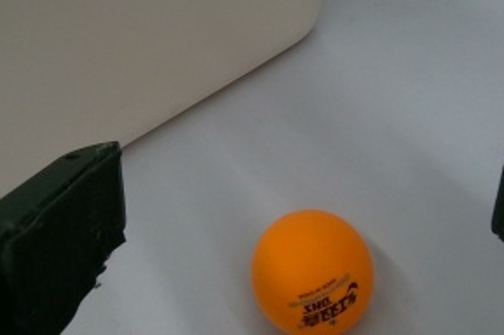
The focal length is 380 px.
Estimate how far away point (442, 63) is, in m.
0.210
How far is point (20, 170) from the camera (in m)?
0.150
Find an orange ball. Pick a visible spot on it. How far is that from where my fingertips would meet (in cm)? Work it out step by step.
Where the fingertips would meet: at (299, 147), depth ≈ 11.2 cm
Orange ball: at (313, 260), depth ≈ 11.1 cm
Forward = object depth - fingertip depth = 11.1 - 11.2 = -0.1 cm
Right of the fingertips ≈ 0.4 cm
Down from the fingertips ≈ 3.3 cm
Distance = √(forward² + right² + down²) = √((-0.1)² + 0.4² + 3.3²) = 3.3 cm
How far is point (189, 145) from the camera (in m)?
0.188
